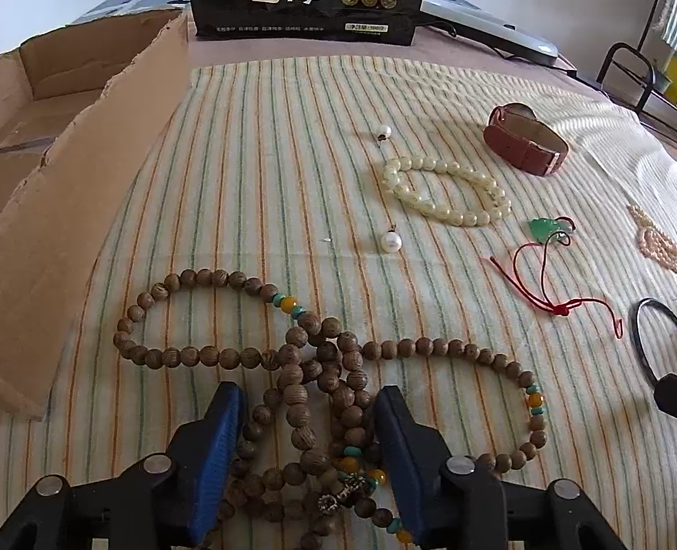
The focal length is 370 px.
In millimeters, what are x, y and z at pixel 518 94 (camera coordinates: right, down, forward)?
(175, -175, 298)

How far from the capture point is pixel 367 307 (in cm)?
13.6

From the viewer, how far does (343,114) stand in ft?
0.72

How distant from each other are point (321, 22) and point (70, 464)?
0.40 metres

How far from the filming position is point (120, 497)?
56 millimetres

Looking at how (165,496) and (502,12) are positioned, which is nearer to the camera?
(165,496)

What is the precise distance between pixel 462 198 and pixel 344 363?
0.375 feet

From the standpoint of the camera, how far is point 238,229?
152 mm

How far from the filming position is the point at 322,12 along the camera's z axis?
0.31m

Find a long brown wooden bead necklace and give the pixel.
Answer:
(341, 366)

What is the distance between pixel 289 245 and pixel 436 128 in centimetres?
14.2

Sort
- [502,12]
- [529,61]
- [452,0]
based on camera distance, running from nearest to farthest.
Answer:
[529,61]
[452,0]
[502,12]

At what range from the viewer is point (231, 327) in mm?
126

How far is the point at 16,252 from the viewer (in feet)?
0.24

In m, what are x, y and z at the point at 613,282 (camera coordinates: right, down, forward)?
(0.156, 0.001, 0.168)

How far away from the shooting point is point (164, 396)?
0.11 metres

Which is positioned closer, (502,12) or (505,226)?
(505,226)

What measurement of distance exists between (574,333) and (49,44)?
39.5cm
